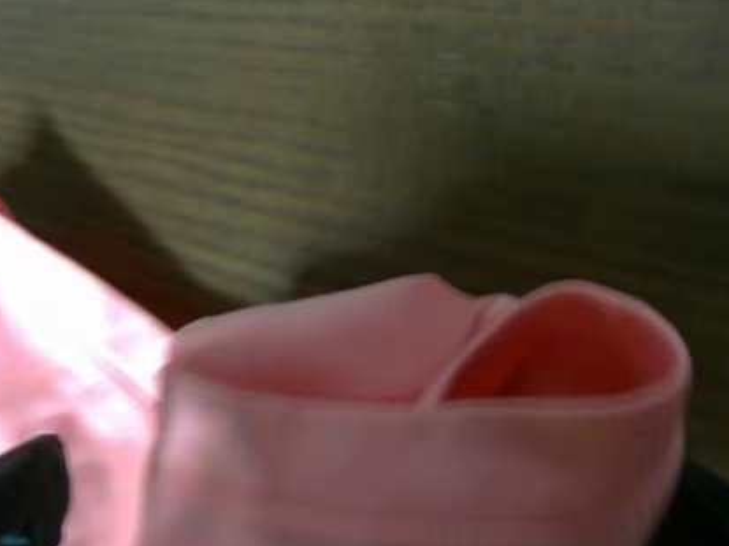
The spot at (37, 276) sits 15.3 centimeters from the camera.
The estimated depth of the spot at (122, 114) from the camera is 17.5 centimeters.
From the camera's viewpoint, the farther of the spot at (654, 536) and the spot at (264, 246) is the spot at (264, 246).
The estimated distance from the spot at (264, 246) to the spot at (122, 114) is 6.7 centimeters.
